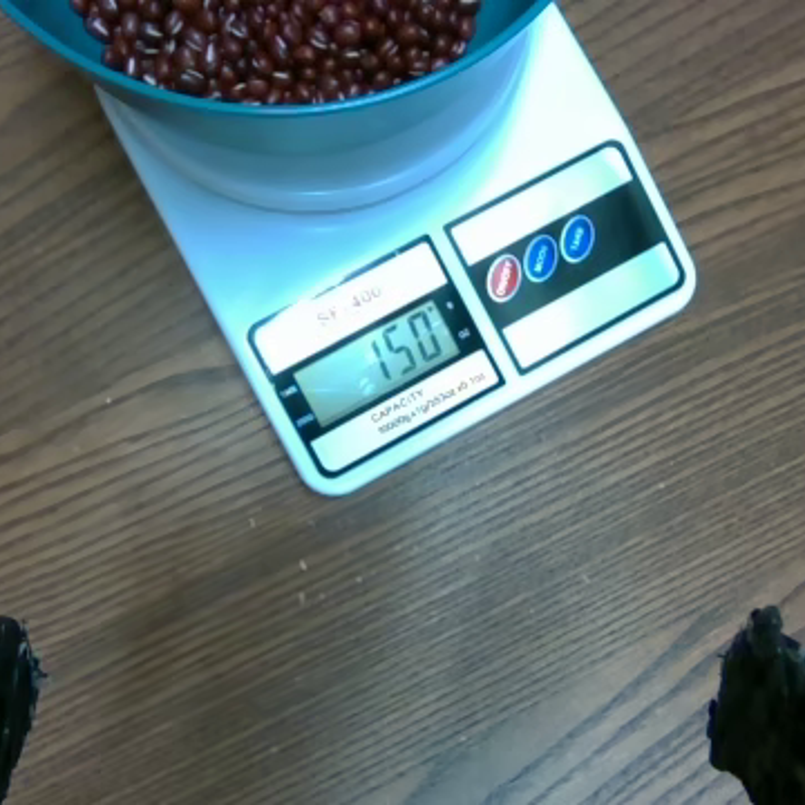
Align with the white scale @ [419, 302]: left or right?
right
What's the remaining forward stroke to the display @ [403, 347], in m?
about 0.151 m
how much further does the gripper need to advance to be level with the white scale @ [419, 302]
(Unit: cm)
about 15.7 cm
